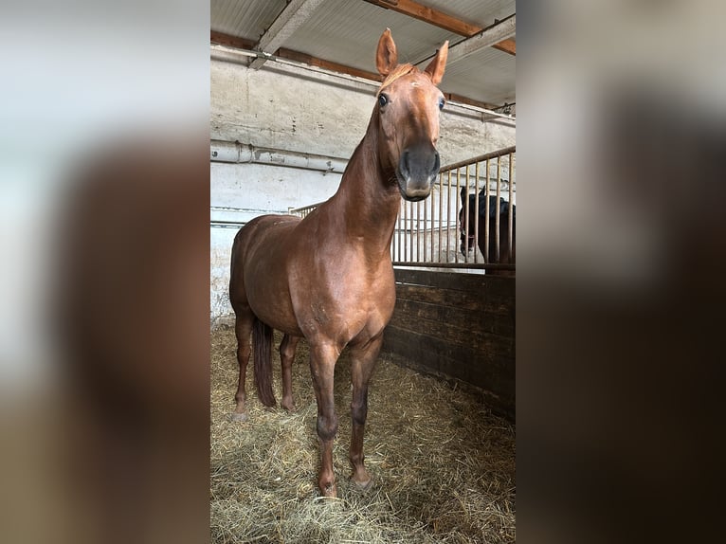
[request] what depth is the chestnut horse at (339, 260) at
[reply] In camera coordinates, the chestnut horse at (339, 260) has a depth of 208 cm.
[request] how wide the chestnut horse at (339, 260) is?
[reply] The physical width of the chestnut horse at (339, 260) comes out to 72 cm.
